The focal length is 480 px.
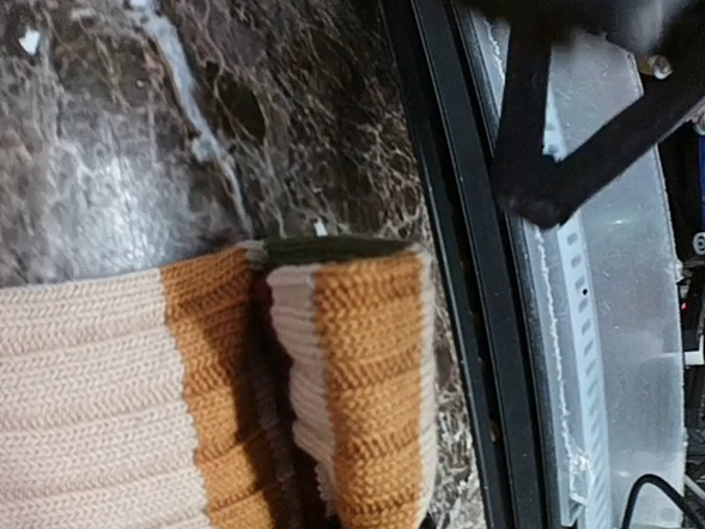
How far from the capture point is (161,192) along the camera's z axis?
8.0cm

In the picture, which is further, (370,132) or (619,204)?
(619,204)

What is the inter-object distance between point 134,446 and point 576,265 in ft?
0.677

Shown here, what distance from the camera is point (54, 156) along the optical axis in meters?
0.066

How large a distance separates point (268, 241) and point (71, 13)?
59 mm

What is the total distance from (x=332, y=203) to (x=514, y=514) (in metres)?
0.135

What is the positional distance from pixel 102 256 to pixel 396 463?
0.187 ft

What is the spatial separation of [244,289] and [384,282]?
0.087ft

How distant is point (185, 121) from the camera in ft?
0.276

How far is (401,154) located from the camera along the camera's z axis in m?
0.130

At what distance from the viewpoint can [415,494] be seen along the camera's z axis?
0.240 feet

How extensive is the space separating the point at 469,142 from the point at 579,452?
14.9 cm

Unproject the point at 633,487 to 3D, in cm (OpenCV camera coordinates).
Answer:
(17.4, 13.9, 24.3)

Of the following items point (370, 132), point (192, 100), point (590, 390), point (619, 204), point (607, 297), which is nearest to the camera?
point (192, 100)

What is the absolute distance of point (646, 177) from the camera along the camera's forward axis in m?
0.407

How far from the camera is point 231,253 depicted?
0.265 feet

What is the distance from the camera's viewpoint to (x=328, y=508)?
0.269 ft

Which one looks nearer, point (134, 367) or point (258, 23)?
point (134, 367)

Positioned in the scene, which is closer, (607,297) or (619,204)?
(607,297)

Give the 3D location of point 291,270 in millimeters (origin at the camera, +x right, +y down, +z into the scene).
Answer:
(-9, 1, 72)

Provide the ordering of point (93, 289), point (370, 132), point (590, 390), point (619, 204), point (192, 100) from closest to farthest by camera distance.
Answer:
point (93, 289), point (192, 100), point (370, 132), point (590, 390), point (619, 204)

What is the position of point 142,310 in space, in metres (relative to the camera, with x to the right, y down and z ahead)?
(-0.032, 0.007, 0.069)

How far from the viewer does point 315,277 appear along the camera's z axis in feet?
0.219
